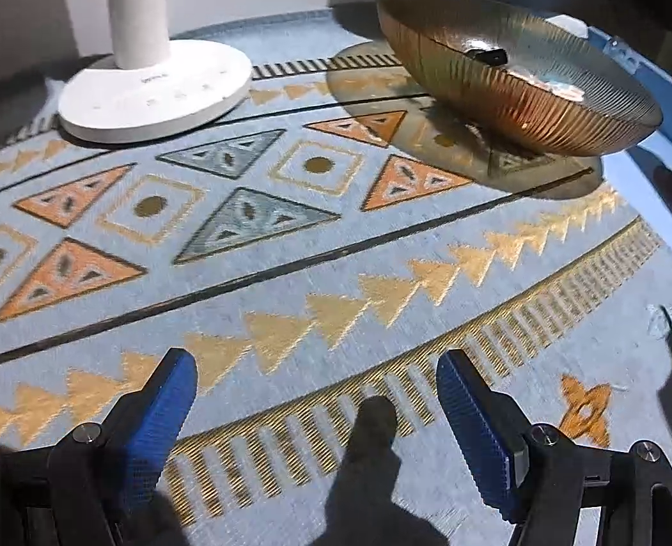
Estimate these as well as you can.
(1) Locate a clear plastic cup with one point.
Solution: Not found.
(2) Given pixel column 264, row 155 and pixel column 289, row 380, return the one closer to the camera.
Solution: Pixel column 289, row 380.
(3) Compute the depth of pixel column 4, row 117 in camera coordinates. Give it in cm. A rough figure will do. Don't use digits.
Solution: Twenty-three centimetres.
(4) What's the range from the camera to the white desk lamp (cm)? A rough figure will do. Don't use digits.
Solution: Twenty-five centimetres.
